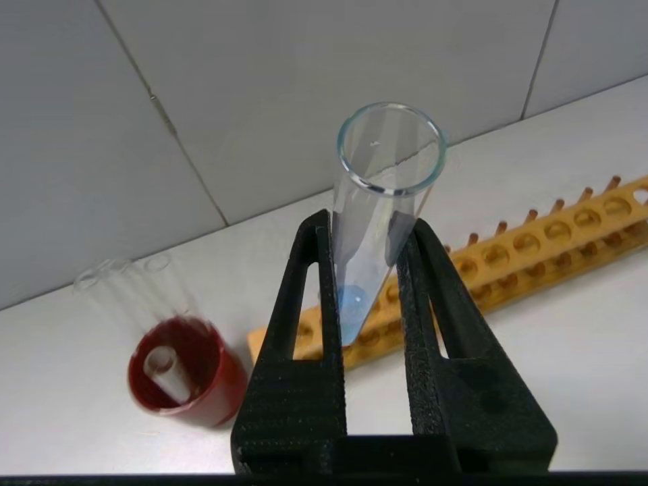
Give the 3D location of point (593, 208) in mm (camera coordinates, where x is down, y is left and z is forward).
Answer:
(-30, -236, 375)

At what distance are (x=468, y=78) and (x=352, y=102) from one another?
13.5cm

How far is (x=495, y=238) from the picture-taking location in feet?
1.221

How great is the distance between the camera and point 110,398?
0.446m

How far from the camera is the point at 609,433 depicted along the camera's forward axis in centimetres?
35.8

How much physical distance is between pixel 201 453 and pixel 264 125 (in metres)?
0.319

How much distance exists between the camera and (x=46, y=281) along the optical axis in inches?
20.42

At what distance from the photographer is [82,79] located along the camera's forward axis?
1.134ft

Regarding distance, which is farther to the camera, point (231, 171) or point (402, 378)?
point (231, 171)

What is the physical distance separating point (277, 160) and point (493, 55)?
25.8 cm

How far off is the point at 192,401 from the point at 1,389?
0.928 ft

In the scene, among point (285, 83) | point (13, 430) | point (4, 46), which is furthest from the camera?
point (13, 430)

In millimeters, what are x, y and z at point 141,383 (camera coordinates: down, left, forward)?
(116, 151, 362)

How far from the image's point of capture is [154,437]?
0.417 metres

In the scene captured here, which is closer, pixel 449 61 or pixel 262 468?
pixel 262 468

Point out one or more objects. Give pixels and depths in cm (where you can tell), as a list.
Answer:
- wooden tube rack (542, 249): 36.4 cm
- dark red cup (187, 370)

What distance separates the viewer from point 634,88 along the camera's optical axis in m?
0.562

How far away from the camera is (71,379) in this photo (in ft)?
1.525
